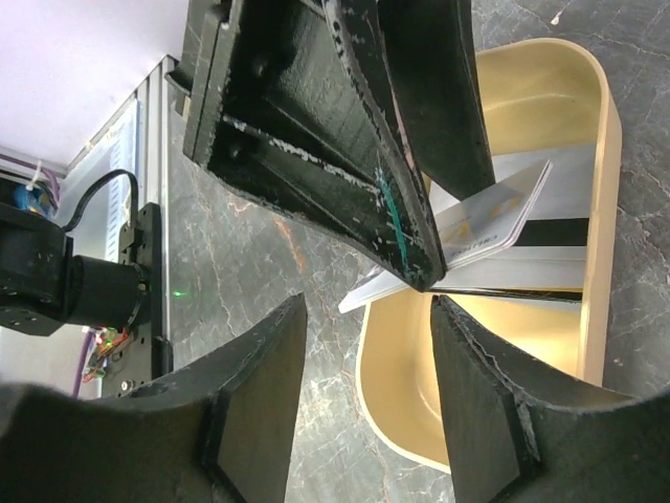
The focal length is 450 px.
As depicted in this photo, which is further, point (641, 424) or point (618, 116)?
point (618, 116)

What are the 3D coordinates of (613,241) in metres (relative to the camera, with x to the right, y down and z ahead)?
(0.121, -0.004, 0.186)

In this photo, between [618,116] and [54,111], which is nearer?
[618,116]

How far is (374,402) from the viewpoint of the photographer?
21.0 cm

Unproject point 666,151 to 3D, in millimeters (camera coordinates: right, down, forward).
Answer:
(145, -44, 186)

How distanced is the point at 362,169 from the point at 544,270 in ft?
0.370

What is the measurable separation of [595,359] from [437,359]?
0.279 ft

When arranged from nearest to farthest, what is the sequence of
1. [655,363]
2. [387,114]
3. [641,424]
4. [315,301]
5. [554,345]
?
[641,424], [387,114], [655,363], [554,345], [315,301]

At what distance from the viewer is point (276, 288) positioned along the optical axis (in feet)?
1.106

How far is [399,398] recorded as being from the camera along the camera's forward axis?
22.2 cm

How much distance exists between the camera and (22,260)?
14.23 inches

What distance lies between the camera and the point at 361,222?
0.465 feet

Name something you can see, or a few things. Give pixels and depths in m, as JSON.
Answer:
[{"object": "striped card", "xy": [538, 270], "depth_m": 0.197}, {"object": "VIP card", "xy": [501, 211], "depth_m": 0.144}]

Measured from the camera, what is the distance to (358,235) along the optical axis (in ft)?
0.475

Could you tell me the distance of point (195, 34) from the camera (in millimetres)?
128

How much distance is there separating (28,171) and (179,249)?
41.5cm

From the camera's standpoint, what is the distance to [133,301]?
0.432 m

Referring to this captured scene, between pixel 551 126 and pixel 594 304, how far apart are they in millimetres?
103
